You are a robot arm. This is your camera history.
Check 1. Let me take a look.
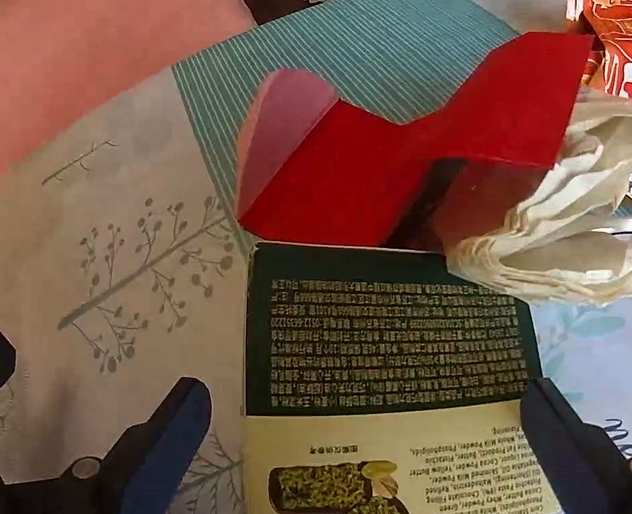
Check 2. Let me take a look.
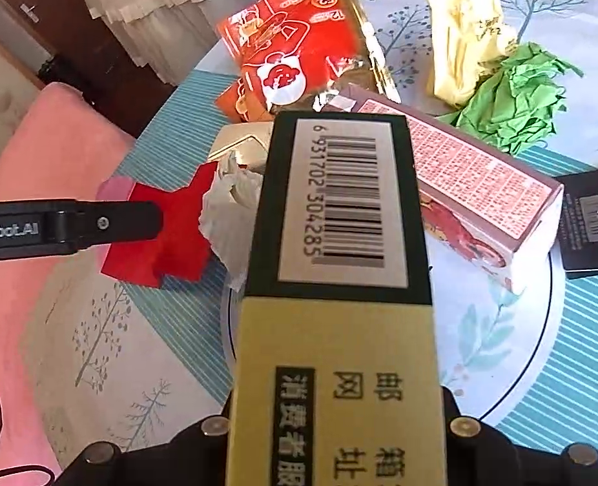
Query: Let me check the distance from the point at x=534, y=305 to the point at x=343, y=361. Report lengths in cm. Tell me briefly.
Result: I get 14.2 cm.
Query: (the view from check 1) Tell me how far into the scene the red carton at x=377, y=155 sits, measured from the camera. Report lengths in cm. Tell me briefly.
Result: 19.8 cm.
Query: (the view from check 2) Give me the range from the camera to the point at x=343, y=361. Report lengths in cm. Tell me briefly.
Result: The camera is 6.8 cm from the point at x=343, y=361.
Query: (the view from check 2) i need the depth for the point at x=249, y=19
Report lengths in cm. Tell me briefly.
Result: It's roughly 29.5 cm from the lens.
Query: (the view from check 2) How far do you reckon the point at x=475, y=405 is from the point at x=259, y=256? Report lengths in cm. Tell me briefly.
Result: ~13.8 cm
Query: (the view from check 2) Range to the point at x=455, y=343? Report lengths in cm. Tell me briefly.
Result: Roughly 17.7 cm.
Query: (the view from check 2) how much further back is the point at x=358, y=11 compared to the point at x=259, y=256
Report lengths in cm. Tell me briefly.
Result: Roughly 18.0 cm farther from the camera.
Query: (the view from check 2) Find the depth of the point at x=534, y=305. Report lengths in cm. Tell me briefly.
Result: 16.4 cm, roughly.
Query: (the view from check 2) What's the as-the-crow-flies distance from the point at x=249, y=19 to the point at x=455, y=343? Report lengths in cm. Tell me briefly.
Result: Roughly 29.0 cm in a straight line.
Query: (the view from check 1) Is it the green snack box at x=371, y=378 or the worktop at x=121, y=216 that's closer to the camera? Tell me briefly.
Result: The green snack box is closer to the camera.
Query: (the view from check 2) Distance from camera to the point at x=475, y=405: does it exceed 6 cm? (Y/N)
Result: Y
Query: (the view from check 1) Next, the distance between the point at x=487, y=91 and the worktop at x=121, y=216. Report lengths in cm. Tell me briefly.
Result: They're about 19.4 cm apart.
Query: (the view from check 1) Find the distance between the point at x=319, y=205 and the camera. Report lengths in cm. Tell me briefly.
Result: Its depth is about 18.8 cm.
